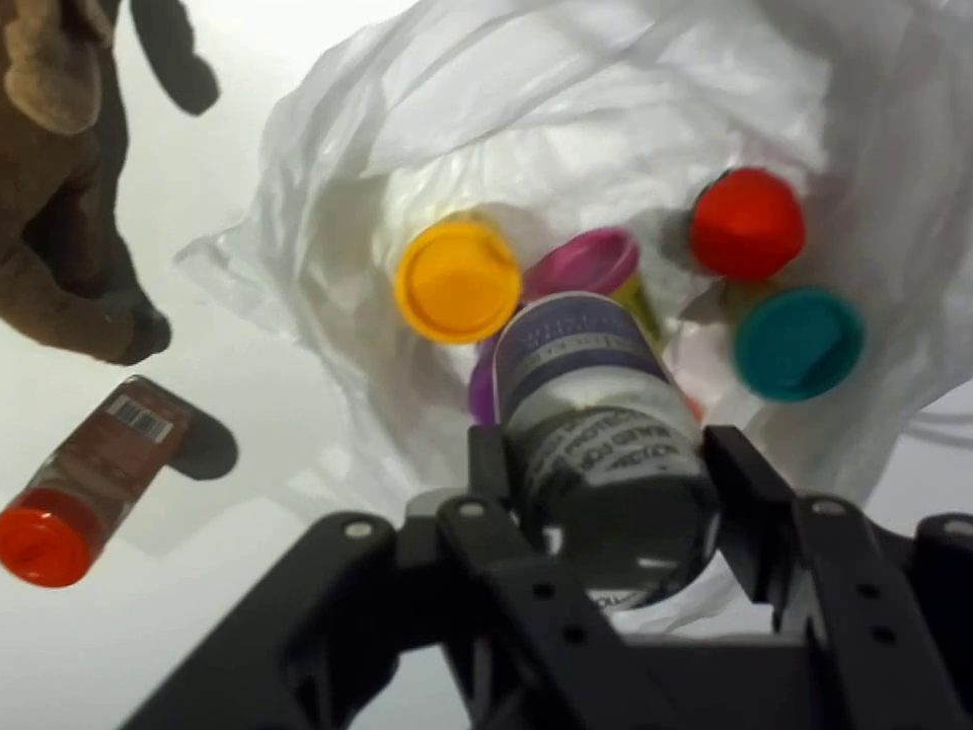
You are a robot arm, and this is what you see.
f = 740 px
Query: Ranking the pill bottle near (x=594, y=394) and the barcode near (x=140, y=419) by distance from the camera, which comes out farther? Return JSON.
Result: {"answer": "barcode"}
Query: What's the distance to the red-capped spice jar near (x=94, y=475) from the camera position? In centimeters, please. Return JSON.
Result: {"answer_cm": 33.2}
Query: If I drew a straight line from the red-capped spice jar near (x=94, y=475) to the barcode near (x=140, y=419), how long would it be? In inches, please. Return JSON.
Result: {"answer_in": 1.8}
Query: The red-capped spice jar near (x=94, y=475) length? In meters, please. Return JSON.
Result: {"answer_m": 0.114}
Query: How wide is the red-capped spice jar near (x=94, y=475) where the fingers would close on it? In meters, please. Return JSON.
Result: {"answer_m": 0.043}
